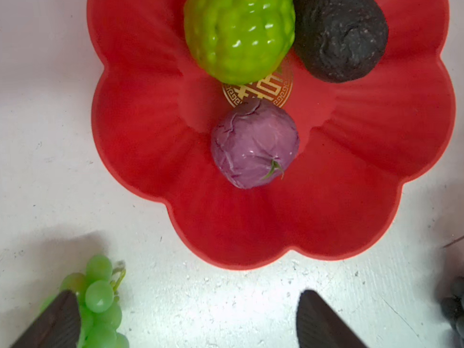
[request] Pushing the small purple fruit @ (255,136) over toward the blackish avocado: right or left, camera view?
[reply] right
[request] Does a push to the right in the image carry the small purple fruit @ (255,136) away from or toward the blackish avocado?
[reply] toward
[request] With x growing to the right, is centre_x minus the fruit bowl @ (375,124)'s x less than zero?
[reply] yes
